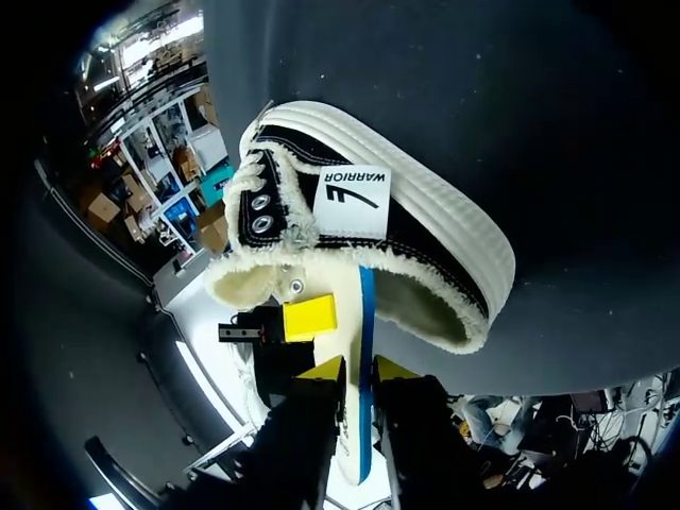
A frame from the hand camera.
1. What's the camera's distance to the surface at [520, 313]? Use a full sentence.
In camera coordinates, the surface at [520, 313] has a depth of 11.6 cm.
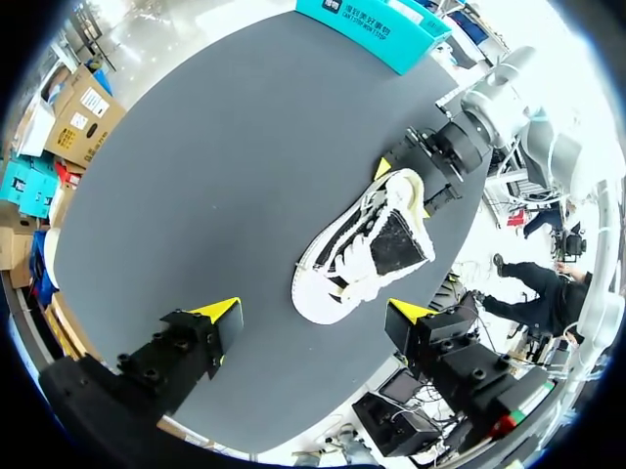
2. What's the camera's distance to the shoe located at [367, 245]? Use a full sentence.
In camera coordinates, the shoe located at [367, 245] has a depth of 21.2 cm.
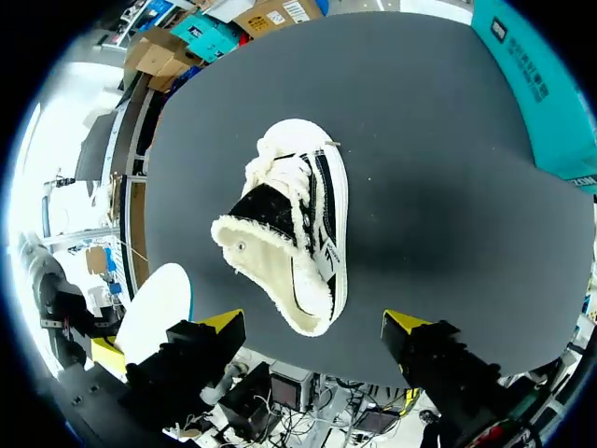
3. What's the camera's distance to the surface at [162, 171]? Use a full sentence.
In camera coordinates, the surface at [162, 171] has a depth of 40.3 cm.
